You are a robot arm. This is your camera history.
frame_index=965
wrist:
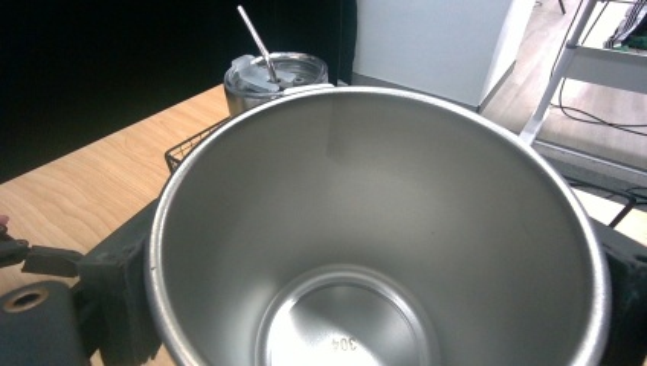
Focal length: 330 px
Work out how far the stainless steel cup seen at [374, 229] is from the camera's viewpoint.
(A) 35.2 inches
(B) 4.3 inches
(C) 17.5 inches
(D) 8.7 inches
B
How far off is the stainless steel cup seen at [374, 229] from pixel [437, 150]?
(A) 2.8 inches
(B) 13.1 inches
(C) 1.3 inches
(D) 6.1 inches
C
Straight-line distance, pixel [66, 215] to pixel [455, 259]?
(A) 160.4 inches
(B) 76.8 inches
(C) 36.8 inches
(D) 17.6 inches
D
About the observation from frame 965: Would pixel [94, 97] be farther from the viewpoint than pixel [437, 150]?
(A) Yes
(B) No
A
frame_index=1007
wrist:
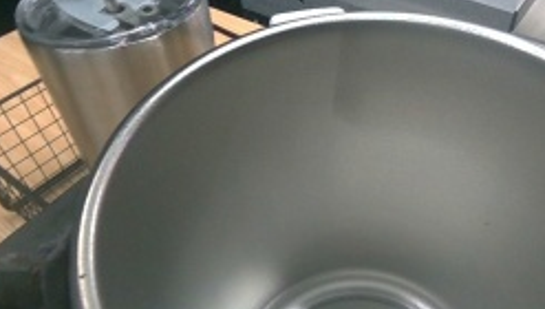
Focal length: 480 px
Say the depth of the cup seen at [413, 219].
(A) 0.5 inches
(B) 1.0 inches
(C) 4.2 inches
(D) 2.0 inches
C
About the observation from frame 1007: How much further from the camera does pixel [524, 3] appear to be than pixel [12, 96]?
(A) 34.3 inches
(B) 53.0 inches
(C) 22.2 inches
B
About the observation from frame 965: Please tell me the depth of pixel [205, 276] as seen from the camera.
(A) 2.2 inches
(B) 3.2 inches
B
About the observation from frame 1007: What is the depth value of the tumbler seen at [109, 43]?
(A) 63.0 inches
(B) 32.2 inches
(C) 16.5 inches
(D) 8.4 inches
D
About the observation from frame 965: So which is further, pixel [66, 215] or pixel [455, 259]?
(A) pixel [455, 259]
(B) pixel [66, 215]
B
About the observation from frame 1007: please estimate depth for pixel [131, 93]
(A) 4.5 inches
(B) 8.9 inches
B
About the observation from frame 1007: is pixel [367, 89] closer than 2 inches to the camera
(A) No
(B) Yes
A
